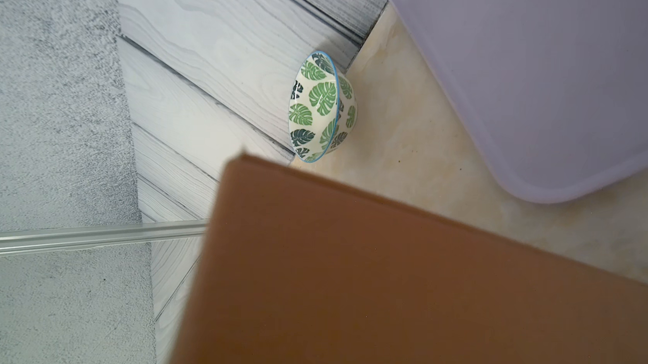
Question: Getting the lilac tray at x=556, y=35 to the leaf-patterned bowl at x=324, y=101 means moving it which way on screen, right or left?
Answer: left

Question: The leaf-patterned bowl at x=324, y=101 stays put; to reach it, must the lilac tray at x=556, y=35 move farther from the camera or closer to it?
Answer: farther

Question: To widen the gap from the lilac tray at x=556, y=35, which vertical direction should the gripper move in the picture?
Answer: down

